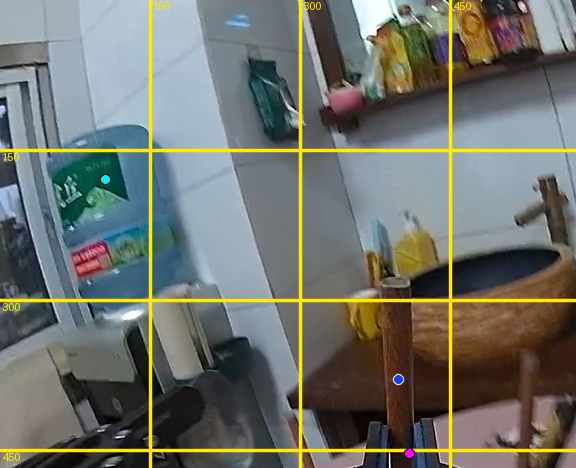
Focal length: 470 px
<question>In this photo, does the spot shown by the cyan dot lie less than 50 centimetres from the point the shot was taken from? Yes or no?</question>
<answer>no</answer>
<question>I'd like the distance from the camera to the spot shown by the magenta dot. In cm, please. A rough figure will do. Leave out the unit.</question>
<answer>11</answer>
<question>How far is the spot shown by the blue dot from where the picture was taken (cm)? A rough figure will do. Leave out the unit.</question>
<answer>11</answer>
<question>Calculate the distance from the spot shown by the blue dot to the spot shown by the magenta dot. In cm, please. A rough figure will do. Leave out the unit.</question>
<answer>2</answer>
